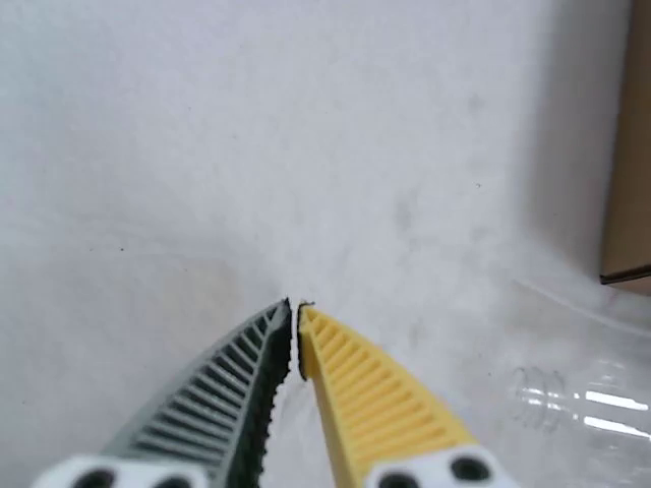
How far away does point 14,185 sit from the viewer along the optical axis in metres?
0.20

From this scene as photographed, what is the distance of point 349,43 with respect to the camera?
8.22 inches

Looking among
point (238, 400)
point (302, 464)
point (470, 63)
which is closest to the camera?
point (238, 400)

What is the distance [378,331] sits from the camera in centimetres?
17.8

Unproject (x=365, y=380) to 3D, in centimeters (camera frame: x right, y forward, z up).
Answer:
(0.9, 10.2, -3.0)

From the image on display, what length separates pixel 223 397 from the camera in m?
0.09

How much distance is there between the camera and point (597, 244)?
18.5 centimetres

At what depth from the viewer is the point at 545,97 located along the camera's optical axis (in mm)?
201

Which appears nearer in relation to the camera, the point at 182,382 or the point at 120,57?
the point at 182,382

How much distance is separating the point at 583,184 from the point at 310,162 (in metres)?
0.11

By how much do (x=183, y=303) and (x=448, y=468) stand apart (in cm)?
13.3

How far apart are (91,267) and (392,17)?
0.17 metres

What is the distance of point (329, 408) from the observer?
98mm

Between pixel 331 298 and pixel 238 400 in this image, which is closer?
pixel 238 400

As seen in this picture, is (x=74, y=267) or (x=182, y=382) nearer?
(x=182, y=382)

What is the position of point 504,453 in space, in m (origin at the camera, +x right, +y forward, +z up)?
(0.064, 0.166, -0.075)

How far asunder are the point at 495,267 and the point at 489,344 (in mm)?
30

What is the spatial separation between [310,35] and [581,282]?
15.7 cm

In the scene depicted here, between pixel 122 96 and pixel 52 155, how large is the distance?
0.04 metres

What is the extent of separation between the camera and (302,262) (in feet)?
0.61

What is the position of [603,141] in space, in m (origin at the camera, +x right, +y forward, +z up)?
(0.118, 0.196, 0.044)

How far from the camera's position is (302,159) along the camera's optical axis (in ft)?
0.65

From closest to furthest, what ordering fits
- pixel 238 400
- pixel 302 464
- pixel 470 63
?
pixel 238 400 < pixel 302 464 < pixel 470 63
